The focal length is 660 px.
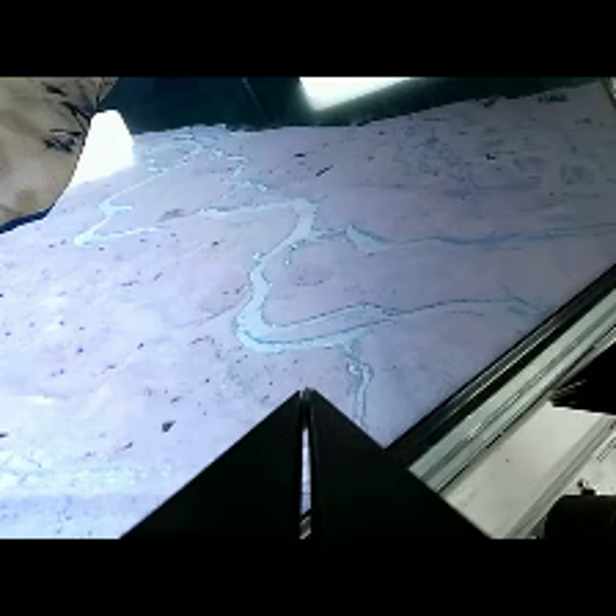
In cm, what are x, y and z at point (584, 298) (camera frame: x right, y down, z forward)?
(39.8, -2.7, 88.4)

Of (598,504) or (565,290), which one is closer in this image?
(598,504)

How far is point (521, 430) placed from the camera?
0.734m

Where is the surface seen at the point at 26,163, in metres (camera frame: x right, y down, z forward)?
(-0.199, -0.119, 0.505)

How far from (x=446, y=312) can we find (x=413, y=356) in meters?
0.075

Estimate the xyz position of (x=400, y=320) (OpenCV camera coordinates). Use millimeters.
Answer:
(122, 2, 710)

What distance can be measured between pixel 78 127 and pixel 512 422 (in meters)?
0.553

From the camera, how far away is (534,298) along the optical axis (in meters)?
0.832

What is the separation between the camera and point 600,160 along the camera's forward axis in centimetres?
97.0

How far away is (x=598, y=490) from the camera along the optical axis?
72.7cm

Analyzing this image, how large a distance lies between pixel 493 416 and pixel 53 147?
20.68 inches

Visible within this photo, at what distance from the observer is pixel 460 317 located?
0.757 meters

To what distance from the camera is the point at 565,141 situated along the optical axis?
3.058ft

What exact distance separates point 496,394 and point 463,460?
10.4 cm

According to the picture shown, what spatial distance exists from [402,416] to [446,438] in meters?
0.055

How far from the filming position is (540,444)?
2.425ft

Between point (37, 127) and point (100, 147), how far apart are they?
0.239 feet

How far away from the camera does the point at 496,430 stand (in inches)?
28.76

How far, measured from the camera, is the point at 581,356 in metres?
0.854
